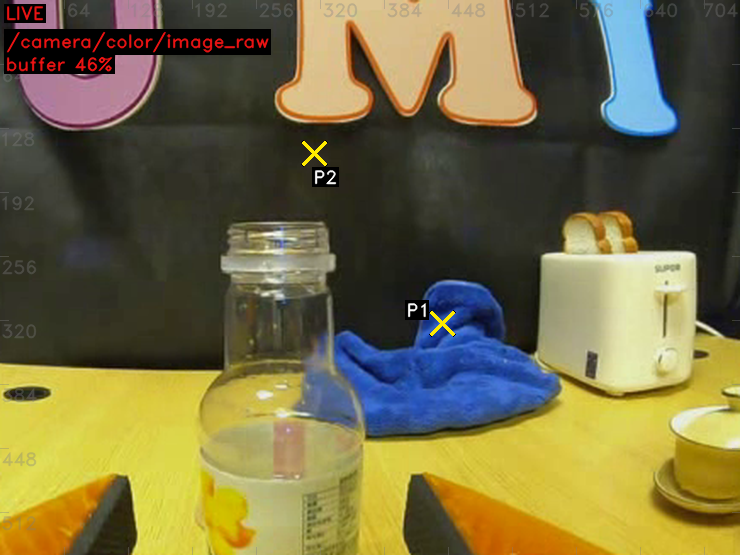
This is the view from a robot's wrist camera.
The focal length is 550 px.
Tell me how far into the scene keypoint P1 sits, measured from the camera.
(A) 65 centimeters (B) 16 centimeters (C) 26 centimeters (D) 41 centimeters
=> A
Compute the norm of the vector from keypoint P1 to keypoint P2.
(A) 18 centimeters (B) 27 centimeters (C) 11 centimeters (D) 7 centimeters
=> B
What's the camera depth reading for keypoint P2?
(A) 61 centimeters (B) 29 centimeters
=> A
